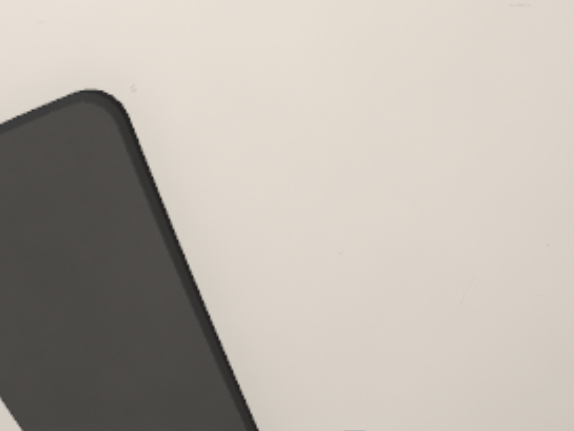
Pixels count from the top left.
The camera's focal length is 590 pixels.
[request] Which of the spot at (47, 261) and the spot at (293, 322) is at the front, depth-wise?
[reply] The spot at (47, 261)
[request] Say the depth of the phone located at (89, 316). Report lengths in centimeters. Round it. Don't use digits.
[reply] Fifteen centimetres
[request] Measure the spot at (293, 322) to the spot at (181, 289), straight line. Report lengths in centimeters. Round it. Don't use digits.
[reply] Four centimetres
